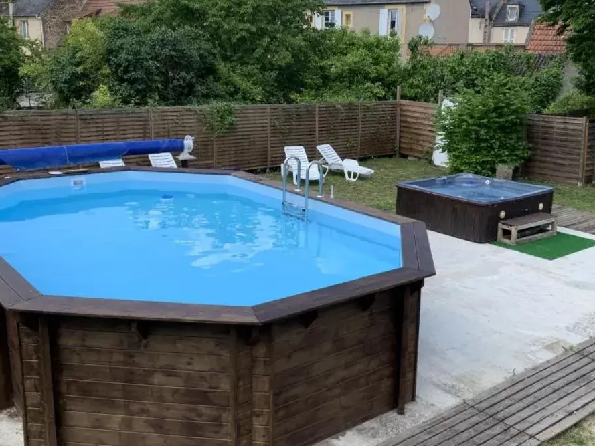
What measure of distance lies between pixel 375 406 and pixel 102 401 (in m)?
2.10

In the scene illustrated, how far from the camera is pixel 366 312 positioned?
16.0 ft

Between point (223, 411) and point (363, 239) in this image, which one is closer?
point (223, 411)

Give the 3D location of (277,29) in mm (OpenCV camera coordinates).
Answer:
(-577, -5602, 18507)

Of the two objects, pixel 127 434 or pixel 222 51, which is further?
pixel 222 51

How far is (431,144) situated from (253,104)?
4.76m

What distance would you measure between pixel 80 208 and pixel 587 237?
805 centimetres

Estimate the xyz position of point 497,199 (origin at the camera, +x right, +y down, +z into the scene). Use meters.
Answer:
(3.25, -0.38, 10.28)

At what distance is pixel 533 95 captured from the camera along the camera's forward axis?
15537 mm

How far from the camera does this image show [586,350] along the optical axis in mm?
6348

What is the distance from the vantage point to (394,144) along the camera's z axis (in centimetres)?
1762

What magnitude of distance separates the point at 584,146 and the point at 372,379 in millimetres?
10897

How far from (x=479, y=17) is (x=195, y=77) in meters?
29.8

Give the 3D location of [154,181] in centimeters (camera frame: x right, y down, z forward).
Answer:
(-225, -66, 1026)

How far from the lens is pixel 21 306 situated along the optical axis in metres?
4.21

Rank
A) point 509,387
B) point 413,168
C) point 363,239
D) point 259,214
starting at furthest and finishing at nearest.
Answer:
point 413,168
point 259,214
point 363,239
point 509,387

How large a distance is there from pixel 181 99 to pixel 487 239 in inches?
362

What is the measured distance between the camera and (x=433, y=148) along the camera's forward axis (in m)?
16.6

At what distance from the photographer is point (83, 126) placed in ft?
43.3

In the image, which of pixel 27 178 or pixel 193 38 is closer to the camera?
pixel 27 178

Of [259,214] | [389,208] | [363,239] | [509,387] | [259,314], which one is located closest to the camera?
[259,314]

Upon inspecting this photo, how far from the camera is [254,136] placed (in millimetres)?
15272

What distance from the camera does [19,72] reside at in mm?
17274
